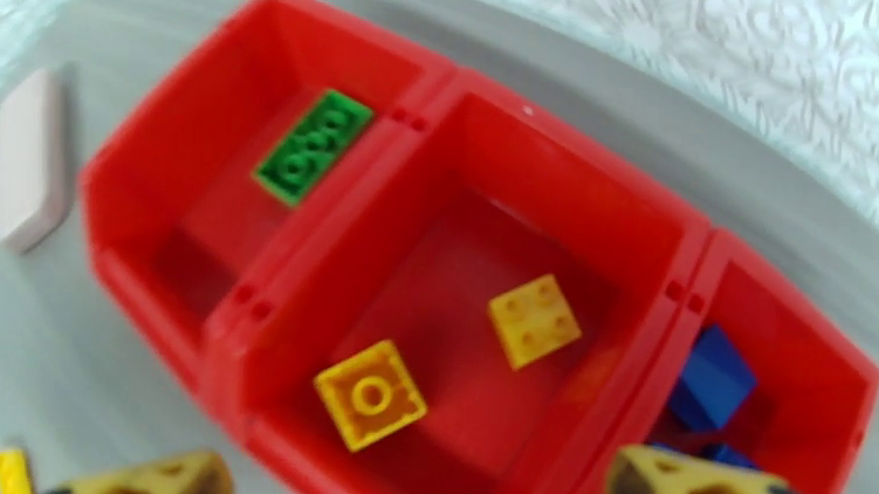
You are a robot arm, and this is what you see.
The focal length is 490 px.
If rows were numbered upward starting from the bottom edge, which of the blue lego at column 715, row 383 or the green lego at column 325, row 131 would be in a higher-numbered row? the green lego
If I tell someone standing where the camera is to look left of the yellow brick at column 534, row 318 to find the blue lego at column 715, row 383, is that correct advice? no
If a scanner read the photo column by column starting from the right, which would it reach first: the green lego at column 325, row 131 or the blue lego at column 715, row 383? the blue lego
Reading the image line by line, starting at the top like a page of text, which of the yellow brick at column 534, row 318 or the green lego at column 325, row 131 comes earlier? the green lego
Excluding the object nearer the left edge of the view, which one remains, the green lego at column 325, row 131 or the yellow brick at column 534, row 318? the yellow brick
